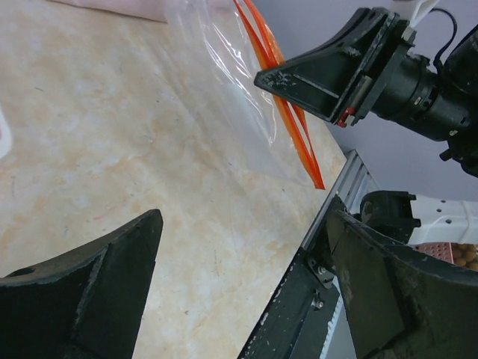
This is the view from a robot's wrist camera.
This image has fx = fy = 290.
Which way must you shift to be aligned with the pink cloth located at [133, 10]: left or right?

Left.

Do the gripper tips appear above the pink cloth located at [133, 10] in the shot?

Nope.

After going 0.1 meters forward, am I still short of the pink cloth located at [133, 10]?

Yep.

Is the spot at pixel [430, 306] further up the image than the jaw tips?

Nope.

